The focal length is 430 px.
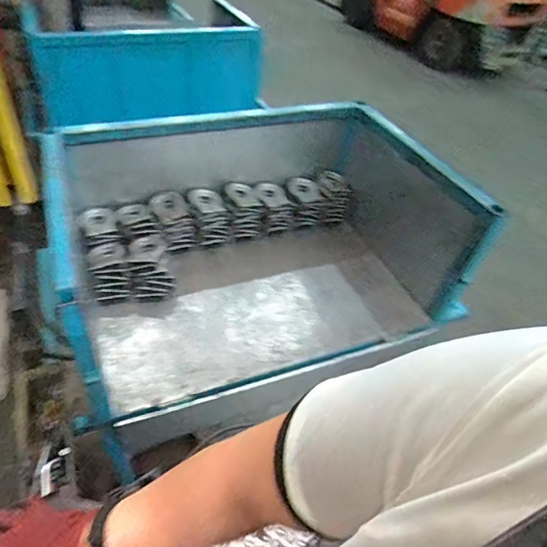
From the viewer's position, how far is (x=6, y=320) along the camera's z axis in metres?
0.689

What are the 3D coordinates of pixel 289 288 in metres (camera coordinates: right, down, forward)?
(0.048, 0.044, 1.346)

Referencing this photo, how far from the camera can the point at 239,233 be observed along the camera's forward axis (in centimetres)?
144.4

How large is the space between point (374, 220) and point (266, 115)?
20.79 inches

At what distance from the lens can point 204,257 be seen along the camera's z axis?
4.597 feet

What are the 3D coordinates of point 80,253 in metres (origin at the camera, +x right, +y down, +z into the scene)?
(-0.533, -0.055, 1.142)

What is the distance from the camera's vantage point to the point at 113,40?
1922mm

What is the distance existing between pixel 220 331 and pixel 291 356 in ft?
0.692

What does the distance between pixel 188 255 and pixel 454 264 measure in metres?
0.809

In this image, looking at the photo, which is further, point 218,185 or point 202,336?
point 218,185

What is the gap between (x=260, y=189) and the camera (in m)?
1.466

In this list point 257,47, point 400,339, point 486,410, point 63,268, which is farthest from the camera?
point 257,47

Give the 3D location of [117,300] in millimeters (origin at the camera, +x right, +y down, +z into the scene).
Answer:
(-438, 75, 1168)

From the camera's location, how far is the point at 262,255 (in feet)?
4.972

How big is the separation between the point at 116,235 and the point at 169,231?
161 millimetres

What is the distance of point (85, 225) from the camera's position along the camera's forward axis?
1211mm

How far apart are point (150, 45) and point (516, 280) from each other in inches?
72.94

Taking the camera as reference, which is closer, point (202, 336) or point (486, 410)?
point (486, 410)

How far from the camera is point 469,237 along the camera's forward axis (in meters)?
1.223

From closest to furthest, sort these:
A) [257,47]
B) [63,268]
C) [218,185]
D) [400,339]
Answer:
[63,268]
[400,339]
[218,185]
[257,47]

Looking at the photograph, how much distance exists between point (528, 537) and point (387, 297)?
1194 millimetres

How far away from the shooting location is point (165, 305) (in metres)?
1.212
